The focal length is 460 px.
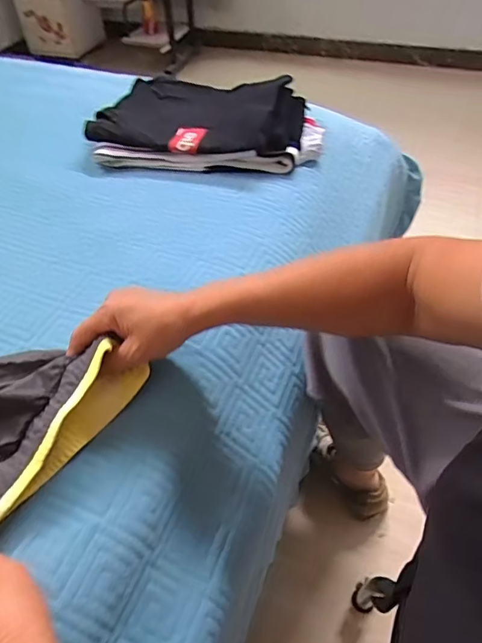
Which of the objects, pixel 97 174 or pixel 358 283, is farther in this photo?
pixel 97 174

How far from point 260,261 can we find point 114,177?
32.0 cm

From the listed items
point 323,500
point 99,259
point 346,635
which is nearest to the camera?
point 99,259

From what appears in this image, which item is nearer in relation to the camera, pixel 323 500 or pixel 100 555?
pixel 100 555

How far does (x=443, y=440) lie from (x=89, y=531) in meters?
0.361

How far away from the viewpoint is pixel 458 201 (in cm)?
148.0

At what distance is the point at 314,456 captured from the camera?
36.13 inches

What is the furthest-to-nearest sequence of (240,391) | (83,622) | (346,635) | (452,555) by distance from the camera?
(346,635)
(240,391)
(83,622)
(452,555)

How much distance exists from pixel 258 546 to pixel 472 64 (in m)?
2.328

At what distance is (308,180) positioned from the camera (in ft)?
2.418

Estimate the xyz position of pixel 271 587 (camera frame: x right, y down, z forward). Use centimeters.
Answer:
(5.4, 47.0, 80.6)

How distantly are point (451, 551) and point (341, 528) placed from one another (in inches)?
23.00

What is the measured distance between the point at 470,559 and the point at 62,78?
45.75 inches

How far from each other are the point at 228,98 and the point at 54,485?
2.250 ft

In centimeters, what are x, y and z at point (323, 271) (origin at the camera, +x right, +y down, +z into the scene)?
(7.4, -4.5, 40.9)

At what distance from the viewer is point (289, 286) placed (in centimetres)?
41.5

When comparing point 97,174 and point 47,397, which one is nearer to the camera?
point 47,397

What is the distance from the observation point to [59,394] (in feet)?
1.370

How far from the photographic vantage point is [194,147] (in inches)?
28.94

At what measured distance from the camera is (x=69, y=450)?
42.8 centimetres

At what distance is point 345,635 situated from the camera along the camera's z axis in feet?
2.374

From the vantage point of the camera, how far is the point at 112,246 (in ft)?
2.097

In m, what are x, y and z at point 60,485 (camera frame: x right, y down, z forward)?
(-0.164, 0.149, 0.413)
